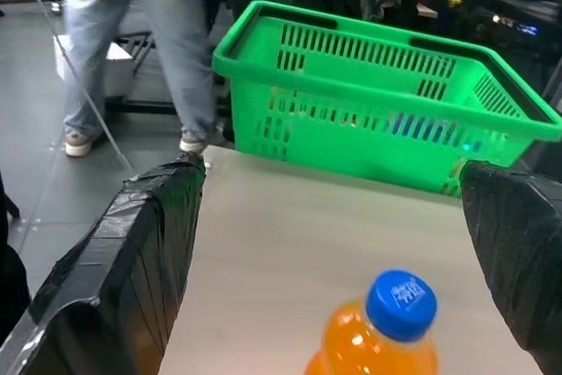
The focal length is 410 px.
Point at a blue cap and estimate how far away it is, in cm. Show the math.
Pixel: (400, 305)
Edges: (370, 290), (432, 321)
Span in the image = sqrt((432 - 370)^2 + (321 - 290)^2) = 69 px
Physical span ≈ 2.9 cm
Depth = focal length * physical span / span in the image = 410 * 2.9 / 69 = 17.2 cm
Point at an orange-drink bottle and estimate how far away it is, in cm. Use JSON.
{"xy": [378, 343], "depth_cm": 18.1}
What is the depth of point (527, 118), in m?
0.474
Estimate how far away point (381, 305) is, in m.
0.177
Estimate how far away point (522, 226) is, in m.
0.076
